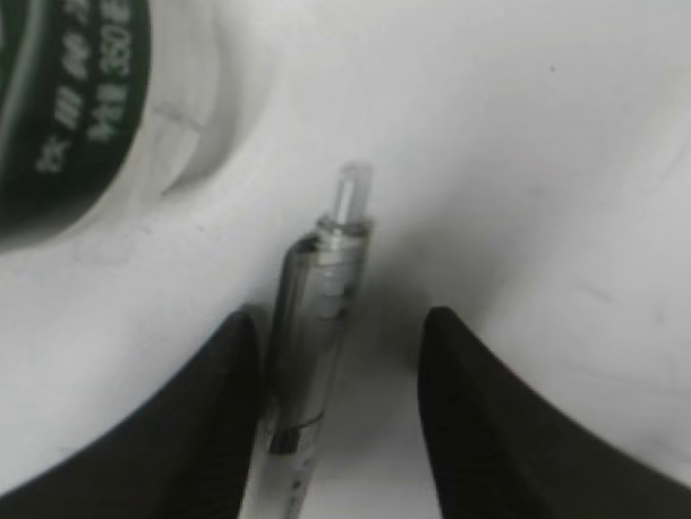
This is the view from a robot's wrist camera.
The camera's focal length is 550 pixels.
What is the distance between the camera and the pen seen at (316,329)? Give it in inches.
4.2
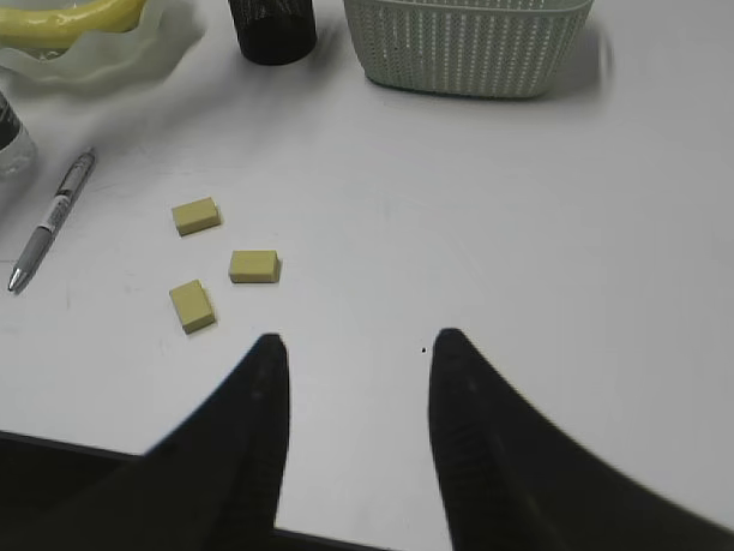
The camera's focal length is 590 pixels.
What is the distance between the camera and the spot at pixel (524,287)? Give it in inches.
15.3
